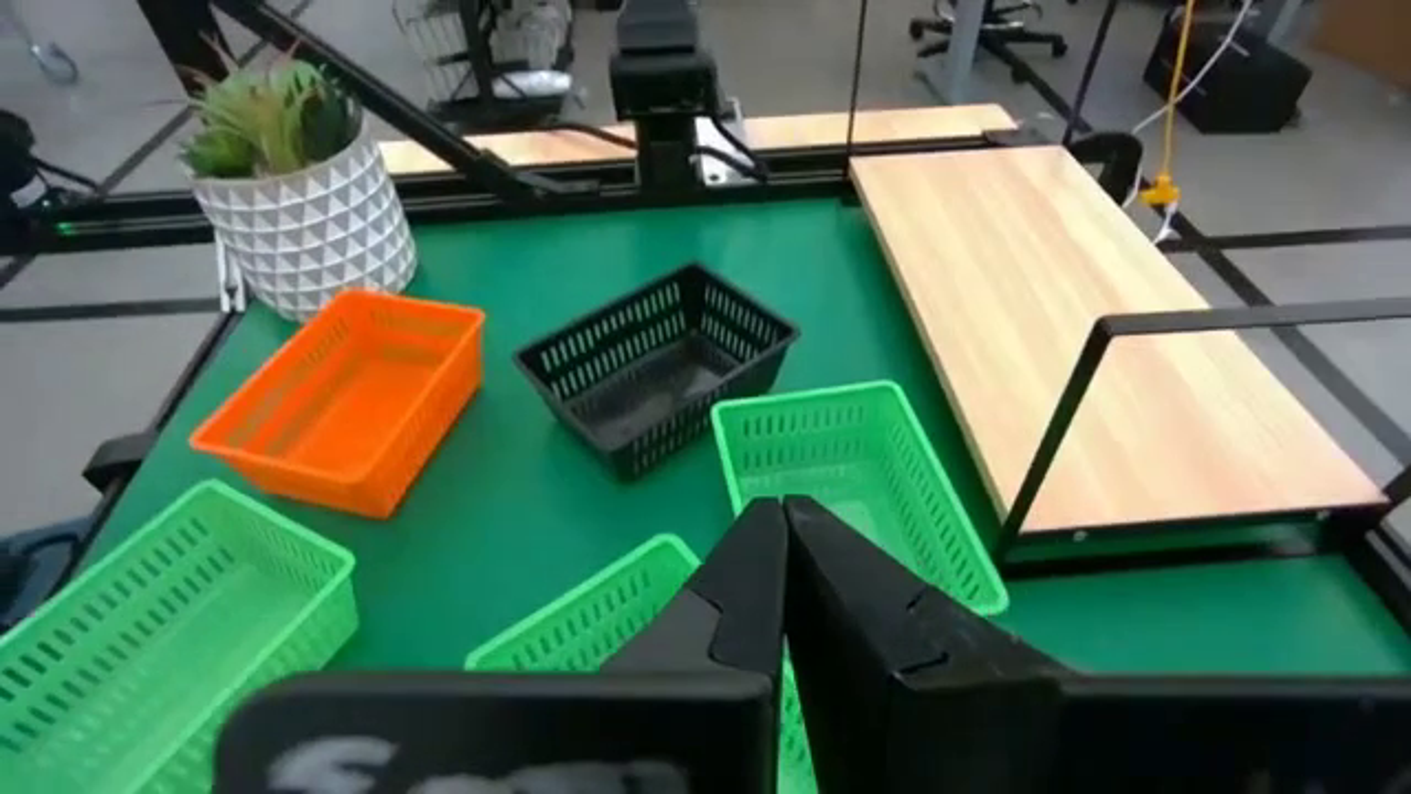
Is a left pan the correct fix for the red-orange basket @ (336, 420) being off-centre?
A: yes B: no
A
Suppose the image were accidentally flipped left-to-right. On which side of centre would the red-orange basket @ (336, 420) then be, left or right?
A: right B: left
A
